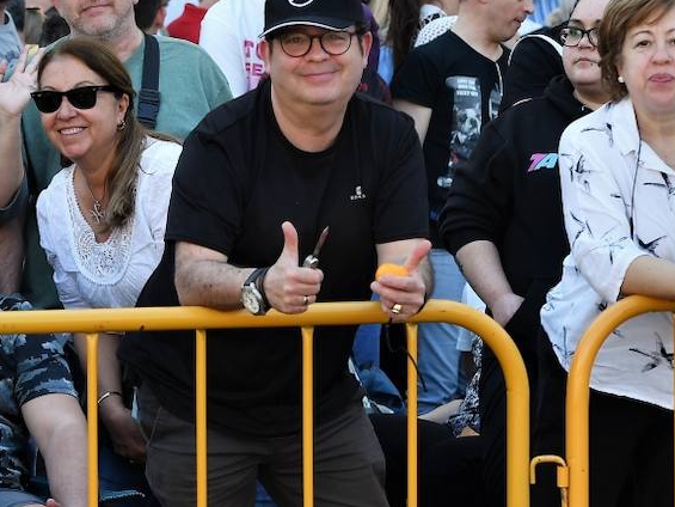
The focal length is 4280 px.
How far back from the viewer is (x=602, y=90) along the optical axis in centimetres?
1228

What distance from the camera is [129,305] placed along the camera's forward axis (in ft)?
40.4

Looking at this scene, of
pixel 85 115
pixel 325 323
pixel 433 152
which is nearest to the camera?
pixel 325 323

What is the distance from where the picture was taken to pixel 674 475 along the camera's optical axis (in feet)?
36.2

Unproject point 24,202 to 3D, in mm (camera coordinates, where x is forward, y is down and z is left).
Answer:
(13458, -160, 985)

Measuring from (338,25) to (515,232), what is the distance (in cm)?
171

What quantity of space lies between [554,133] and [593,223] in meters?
1.20

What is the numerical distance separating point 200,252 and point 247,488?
2.61 ft

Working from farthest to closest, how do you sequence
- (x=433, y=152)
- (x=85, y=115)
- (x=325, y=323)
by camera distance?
1. (x=433, y=152)
2. (x=85, y=115)
3. (x=325, y=323)

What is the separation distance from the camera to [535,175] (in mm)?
11956

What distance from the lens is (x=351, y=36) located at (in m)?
10.6

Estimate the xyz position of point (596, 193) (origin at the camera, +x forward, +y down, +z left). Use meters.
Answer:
(10.92, -0.15, -0.66)

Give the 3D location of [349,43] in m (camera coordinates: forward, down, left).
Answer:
(10.59, -0.52, -0.03)

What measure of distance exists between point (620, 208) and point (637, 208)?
0.14 feet

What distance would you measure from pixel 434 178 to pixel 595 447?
15.8 ft

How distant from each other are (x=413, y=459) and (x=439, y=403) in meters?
5.08

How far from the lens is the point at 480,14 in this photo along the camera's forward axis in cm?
1577

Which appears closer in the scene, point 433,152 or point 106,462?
point 106,462

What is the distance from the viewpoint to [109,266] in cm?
1230

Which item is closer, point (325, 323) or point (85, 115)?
point (325, 323)

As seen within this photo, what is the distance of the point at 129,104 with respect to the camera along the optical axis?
1245 cm

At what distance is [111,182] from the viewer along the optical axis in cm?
1237
